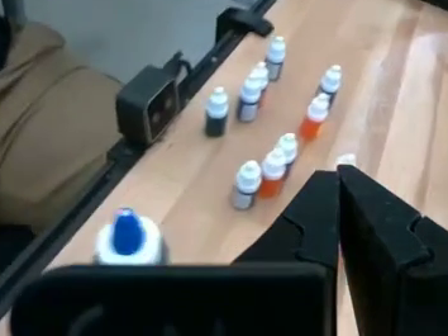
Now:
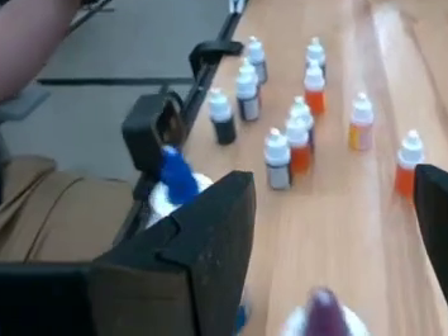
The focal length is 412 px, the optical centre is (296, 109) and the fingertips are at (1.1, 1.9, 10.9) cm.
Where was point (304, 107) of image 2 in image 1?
[293, 142]
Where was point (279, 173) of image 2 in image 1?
[242, 197]
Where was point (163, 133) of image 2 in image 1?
[154, 114]
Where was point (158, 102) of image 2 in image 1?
[160, 81]
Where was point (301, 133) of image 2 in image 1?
[278, 168]
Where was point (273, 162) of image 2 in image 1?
[241, 188]
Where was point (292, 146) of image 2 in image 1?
[265, 178]
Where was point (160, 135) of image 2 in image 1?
[149, 116]
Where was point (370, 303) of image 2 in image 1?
out of view
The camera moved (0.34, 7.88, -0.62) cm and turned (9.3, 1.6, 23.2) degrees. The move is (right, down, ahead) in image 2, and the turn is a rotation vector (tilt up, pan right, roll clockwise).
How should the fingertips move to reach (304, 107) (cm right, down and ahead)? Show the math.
In image 1: (293, 142)
Lens distortion: small
With the camera's turn undone = (293, 142) rotated by (-9.3, -1.6, -23.2) degrees = (309, 210)
Shift in y = 210 - 107 = 103 px
Pixels from centre = 210 - 109 = 101 px
Depth = (focal length · move down - pixels from centre · move ahead) / shift = (412 · 7.88 - 101 · (-0.62)) / 103 = (3246.56 - (-62.62)) / 103 = 3309.18 / 103 = 32.1 cm
Right of the camera = (x - centre x) · depth / focal length = (304 - 296) · 32.1 / 412 = 0.6 cm
Down from the camera = (y - centre y) · depth / focal length = (107 - 109) · 32.1 / 412 = -0.2 cm
Offset = (right, down, depth) - fingertips = (0.6, -0.2, 32.1) - (1.1, 1.9, 10.9) = (-0.5, -2.1, 21.2) cm
Between the fingers? no
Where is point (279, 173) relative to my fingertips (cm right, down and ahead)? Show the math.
In image 1: (242, 197)
Lens distortion: small
With the camera's turn undone = (242, 197) rotated by (-9.3, -1.6, -23.2) degrees = (283, 286)
Shift in y = 286 - 173 = 113 px
Pixels from centre = 286 - 109 = 177 px
Depth = (focal length · move down - pixels from centre · move ahead) / shift = (412 · 7.88 - 177 · (-0.62)) / 113 = (3246.56 - (-109.74)) / 113 = 3356.3 / 113 = 29.7 cm
Right of the camera = (x - centre x) · depth / focal length = (279 - 296) · 29.7 / 412 = -1.2 cm
Down from the camera = (y - centre y) · depth / focal length = (173 - 109) · 29.7 / 412 = 4.6 cm
Offset = (right, down, depth) - fingertips = (-1.2, 4.6, 29.7) - (1.1, 1.9, 10.9) = (-2.3, 2.7, 18.8) cm
Between the fingers? no
